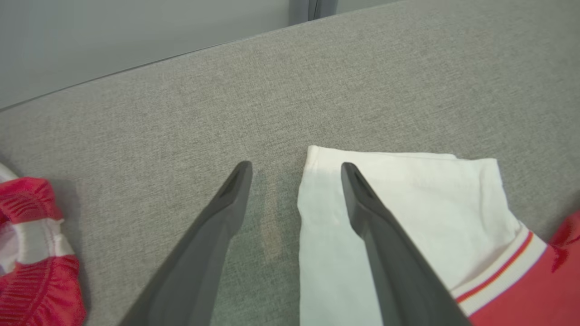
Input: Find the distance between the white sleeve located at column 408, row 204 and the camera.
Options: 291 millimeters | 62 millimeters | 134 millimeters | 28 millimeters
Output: 134 millimeters
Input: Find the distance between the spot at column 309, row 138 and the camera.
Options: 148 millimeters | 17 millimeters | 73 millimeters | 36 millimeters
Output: 148 millimeters
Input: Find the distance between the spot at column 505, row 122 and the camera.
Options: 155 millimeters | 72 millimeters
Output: 155 millimeters
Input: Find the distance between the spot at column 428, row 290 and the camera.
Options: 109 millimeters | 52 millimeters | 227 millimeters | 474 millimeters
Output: 52 millimeters
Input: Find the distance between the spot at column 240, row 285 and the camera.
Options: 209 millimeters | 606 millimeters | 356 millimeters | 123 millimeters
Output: 123 millimeters
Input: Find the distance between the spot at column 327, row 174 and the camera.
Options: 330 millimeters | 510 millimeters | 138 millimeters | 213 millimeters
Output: 138 millimeters
